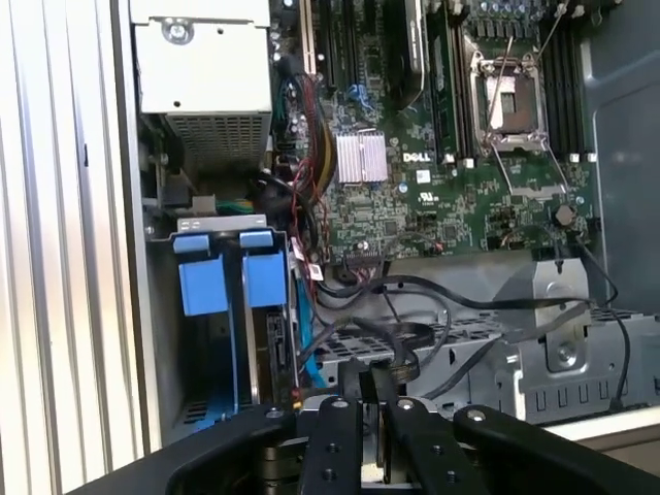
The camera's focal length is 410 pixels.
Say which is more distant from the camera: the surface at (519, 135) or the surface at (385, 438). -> The surface at (519, 135)
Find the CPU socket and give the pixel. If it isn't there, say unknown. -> (513, 98)
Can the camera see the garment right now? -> Nope
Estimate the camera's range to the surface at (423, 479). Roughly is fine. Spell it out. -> Seventy-five millimetres
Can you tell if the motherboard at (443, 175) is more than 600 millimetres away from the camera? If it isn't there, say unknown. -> Nope
